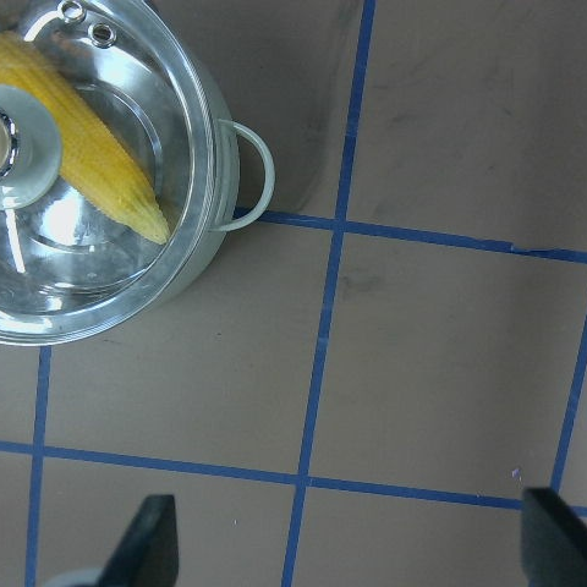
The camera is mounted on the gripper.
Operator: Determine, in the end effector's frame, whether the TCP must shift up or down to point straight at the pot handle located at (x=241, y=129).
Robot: Up
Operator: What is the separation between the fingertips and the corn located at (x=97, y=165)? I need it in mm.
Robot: 316 mm
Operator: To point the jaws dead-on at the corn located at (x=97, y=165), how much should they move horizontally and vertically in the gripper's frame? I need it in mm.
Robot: Left: 155 mm, then up: 125 mm
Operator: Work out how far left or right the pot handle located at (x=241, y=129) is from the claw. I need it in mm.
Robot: Left: 52 mm
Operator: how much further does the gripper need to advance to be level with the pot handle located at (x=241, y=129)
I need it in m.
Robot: 0.218 m
